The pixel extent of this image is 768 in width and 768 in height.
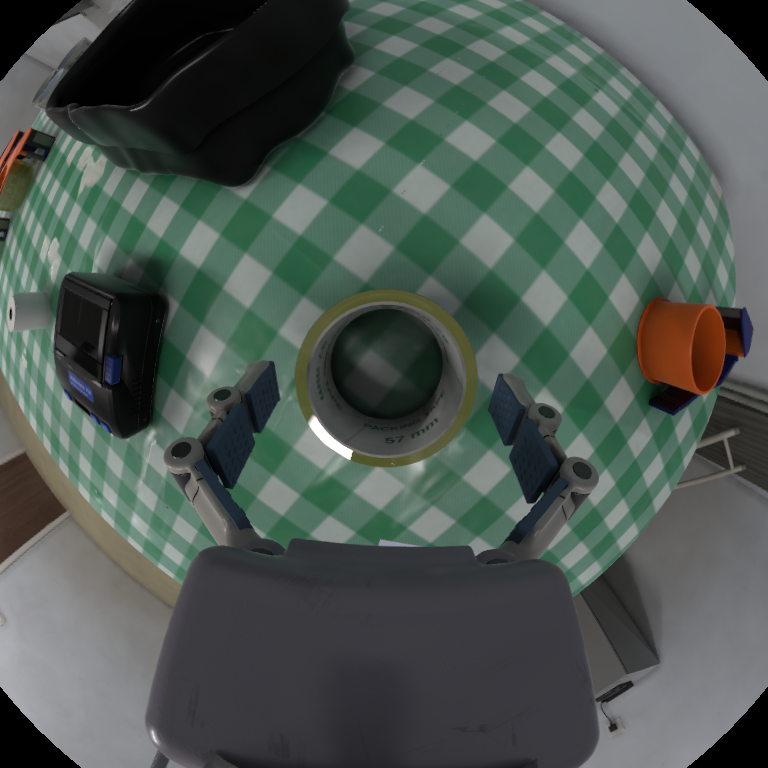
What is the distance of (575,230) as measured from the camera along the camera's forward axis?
6.74 inches

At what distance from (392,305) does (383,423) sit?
3.36 inches

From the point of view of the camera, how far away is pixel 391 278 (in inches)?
7.25

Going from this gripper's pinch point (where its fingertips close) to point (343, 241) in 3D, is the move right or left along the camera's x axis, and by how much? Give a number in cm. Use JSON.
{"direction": "left", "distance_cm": 2.8}

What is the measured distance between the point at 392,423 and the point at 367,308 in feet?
0.269

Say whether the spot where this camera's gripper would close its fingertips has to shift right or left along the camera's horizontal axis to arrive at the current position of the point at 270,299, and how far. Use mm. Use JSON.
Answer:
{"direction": "left", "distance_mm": 79}

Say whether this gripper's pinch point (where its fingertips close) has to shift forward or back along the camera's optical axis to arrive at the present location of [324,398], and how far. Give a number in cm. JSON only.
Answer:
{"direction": "forward", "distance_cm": 2.7}

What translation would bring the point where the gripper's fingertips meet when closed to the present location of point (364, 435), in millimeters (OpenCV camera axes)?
(-12, 30, 31)

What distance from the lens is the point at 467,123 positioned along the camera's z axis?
155mm

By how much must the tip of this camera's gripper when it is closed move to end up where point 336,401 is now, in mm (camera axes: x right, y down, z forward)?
(-31, 11, 46)

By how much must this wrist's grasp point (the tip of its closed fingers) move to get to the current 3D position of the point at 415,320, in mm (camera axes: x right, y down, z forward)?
(20, -42, 50)

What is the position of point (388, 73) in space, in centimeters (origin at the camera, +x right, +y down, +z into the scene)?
(0.4, -25.2, 14.3)

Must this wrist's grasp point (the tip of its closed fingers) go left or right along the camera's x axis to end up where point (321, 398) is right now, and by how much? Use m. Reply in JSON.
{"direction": "left", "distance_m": 0.036}

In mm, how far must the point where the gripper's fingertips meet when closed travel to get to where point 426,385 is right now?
66

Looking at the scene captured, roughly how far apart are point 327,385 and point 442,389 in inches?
2.86

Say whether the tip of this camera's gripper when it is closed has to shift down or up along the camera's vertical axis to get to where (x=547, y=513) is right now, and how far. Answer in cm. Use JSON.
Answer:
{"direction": "down", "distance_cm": 3.6}

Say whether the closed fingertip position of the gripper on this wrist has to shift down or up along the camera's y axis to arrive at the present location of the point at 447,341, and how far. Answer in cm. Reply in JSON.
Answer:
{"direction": "up", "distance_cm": 2.3}

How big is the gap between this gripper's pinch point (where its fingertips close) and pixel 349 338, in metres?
0.066

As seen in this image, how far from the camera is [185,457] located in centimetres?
7.7

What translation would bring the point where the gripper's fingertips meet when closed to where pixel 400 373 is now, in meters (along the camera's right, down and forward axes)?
(0.010, -0.008, 0.058)
